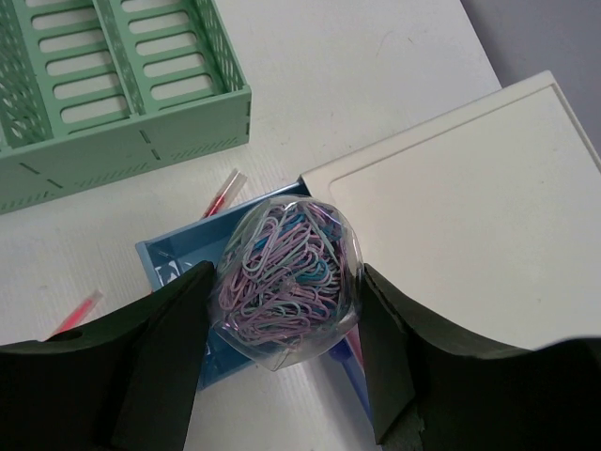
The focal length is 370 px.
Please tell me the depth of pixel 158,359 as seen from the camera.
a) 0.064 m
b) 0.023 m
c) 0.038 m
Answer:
a)
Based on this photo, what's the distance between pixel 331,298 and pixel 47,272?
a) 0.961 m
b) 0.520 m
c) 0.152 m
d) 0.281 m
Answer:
d)
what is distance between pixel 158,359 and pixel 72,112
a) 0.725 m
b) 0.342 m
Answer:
b)
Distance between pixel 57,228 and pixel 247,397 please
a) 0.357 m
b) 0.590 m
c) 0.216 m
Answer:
c)
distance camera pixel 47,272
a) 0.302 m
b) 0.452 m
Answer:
a)
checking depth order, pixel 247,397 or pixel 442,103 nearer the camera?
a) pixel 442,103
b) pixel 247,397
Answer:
b)
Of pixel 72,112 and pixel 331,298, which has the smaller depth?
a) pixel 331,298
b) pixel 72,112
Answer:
a)
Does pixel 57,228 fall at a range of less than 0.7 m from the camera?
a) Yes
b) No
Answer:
a)
